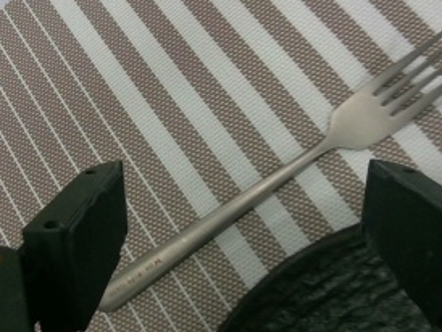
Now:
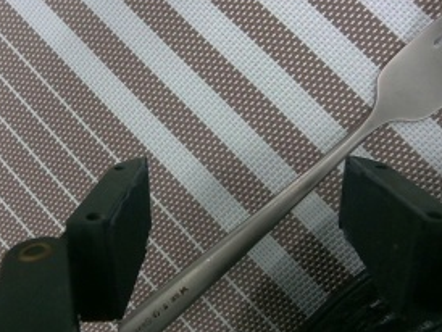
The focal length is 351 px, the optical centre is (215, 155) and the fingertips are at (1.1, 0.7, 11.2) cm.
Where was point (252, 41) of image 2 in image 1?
[243, 75]
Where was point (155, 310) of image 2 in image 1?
[130, 277]
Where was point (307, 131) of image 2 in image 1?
[275, 147]
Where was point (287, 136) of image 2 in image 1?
[259, 149]
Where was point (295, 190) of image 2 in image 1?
[258, 191]
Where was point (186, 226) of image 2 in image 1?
[169, 210]
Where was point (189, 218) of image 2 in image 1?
[172, 204]
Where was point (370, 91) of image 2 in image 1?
[325, 123]
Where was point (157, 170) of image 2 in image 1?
[154, 162]
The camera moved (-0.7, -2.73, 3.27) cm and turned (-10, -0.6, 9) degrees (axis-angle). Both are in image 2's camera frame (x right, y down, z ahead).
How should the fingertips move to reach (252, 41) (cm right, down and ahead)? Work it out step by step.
Match in image 1: (243, 75)
Lens distortion: small
Corrected for the turn = (243, 75) rotated by (10, 0.6, -9) degrees = (230, 3)
Parallax in y = 3 - 41 = -38 px
Pixels from centre = 3 - 155 = -152 px
Depth = (focal length × move down - pixels from centre × move ahead) / parallax = (351 × (-2.73) - (-152) × 3.27) / (-38) = (-958.23 - (-497.04)) / (-38) = -461.19 / (-38) = 12.1 cm
Right of the camera = (x - centre x) × depth / focal length = (252 - 215) × 12.1 / 351 = 1.3 cm
Down from the camera = (y - centre y) × depth / focal length = (41 - 155) × 12.1 / 351 = -3.9 cm
From the fingertips = (right, down, depth) - fingertips = (1.3, -3.9, 12.1) - (1.1, 0.7, 11.2) = (0.2, -4.6, 0.9) cm
Between the fingers? no
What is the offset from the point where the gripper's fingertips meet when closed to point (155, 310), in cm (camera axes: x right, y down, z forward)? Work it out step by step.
Match in image 1: (130, 277)
Lens distortion: small
Corrected for the turn = (130, 277) rotated by (10, 0.6, -9) degrees = (152, 222)
Parallax in y = 222 - 310 = -88 px
Pixels from centre = 222 - 155 = 67 px
Depth = (focal length × move down - pixels from centre × move ahead) / parallax = (351 × (-2.73) - 67 × 3.27) / (-88) = (-958.23 - 219.09) / (-88) = -1177.32 / (-88) = 13.4 cm
Right of the camera = (x - centre x) × depth / focal length = (155 - 215) × 13.4 / 351 = -2.3 cm
Down from the camera = (y - centre y) × depth / focal length = (310 - 155) × 13.4 / 351 = 5.9 cm
From the fingertips = (right, down, depth) - fingertips = (-2.3, 5.9, 13.4) - (1.1, 0.7, 11.2) = (-3.4, 5.2, 2.2) cm
Between the fingers? no
